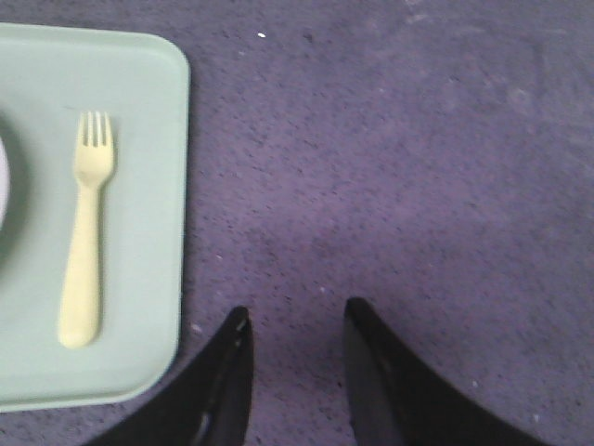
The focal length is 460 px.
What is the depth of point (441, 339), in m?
0.32
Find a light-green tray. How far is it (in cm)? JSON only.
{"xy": [58, 72], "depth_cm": 34.0}
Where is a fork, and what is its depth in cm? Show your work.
Pixel: (94, 153)
Edges: (76, 347), (99, 112)
Apparent span = sqrt((99 - 76)**2 + (347 - 112)**2) = 236 px
Physical span ~ 16.1 cm
Depth = focal length * physical span / apparent span = 460 * 16.1 / 236 = 31.4 cm
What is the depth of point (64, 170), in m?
0.31
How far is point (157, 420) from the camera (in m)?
0.07
